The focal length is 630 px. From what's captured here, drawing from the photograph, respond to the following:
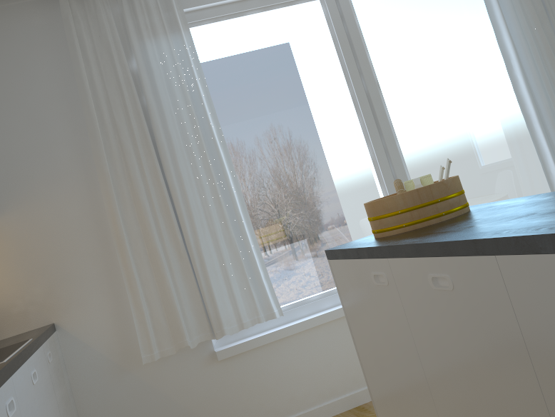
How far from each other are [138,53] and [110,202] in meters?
0.85

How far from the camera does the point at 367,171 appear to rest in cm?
391

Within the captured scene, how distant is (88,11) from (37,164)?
90 cm

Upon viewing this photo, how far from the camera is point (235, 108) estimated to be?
3.74 m

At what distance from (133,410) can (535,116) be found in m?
2.97

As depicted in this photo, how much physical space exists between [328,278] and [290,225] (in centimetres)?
39

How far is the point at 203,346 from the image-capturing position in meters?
3.49

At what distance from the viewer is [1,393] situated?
1.77 meters

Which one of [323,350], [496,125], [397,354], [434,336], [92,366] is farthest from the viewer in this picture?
[496,125]

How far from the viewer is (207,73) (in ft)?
12.2

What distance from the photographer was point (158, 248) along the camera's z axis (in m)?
3.37

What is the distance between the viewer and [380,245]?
2.10 metres

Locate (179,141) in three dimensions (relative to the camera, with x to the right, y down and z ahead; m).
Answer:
(-0.54, -0.37, 3.47)

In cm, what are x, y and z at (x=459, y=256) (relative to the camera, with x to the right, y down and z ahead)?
(45, 12, 162)

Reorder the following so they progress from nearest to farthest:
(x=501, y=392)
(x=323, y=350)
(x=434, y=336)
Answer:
1. (x=501, y=392)
2. (x=434, y=336)
3. (x=323, y=350)

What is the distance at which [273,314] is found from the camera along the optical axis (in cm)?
348

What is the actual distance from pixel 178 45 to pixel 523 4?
2.29m

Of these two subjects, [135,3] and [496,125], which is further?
[496,125]

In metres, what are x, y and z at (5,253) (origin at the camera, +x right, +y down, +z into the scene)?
(-1.42, 0.23, 3.28)

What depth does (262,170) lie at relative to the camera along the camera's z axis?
12.3 ft

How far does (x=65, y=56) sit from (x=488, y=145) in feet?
8.78

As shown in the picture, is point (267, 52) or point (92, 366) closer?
point (92, 366)

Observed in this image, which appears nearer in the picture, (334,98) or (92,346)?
(92,346)
